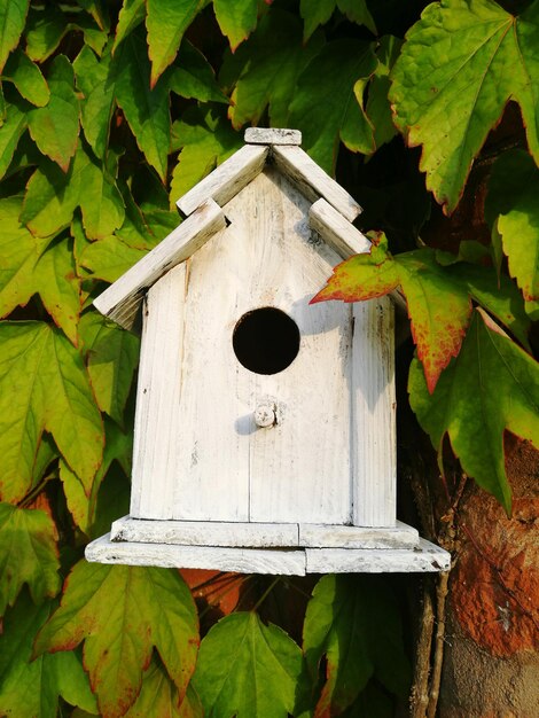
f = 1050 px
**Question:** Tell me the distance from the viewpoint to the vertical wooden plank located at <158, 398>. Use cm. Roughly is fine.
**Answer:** I'd say 57 cm.

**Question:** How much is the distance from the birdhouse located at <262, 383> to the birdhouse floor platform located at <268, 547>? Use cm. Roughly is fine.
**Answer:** About 9 cm, straight-line.

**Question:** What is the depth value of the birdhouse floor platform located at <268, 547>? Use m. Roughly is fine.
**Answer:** Depth: 0.54 m.

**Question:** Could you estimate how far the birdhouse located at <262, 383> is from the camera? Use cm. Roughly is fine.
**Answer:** I'd estimate 57 cm.

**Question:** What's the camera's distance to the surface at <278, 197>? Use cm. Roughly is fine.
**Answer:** It's 59 cm away.

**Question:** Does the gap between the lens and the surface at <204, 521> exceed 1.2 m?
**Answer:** no

